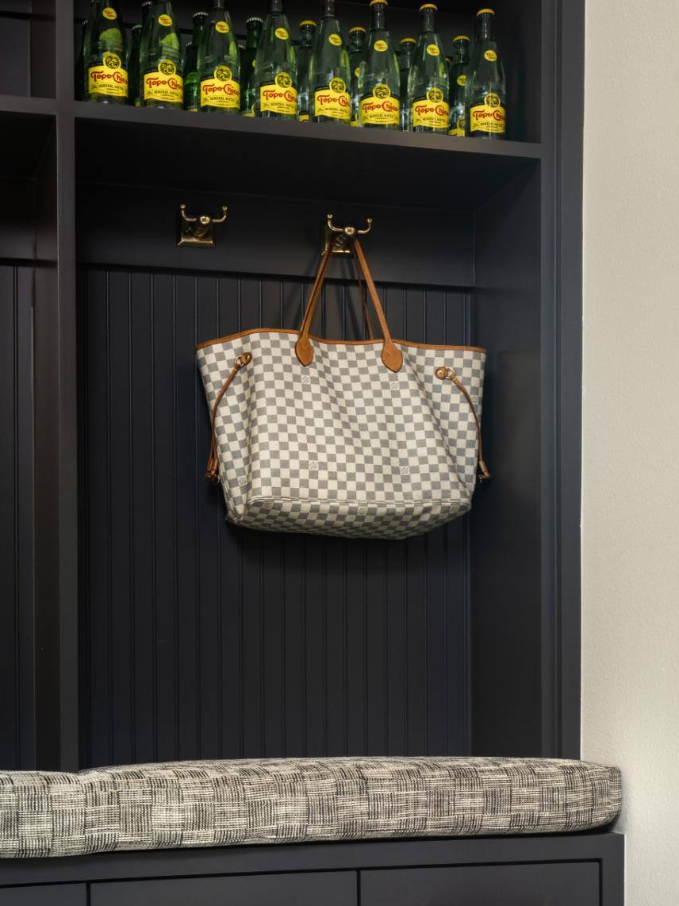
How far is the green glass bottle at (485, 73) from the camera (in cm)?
259.8
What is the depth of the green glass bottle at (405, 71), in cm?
267.2
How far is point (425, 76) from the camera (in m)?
2.619
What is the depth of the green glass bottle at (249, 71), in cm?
258.0
